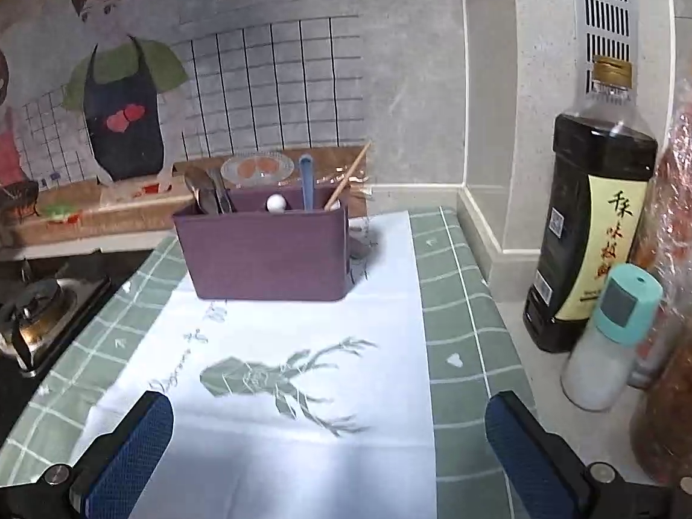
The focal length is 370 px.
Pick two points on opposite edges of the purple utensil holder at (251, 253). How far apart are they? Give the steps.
Physical size ~ 13.3 cm
Edges: (260, 187), (260, 300)
Size in the image = 300 - 187 = 113 px
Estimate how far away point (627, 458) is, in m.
0.204
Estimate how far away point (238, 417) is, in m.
0.287
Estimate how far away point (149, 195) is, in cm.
59.2
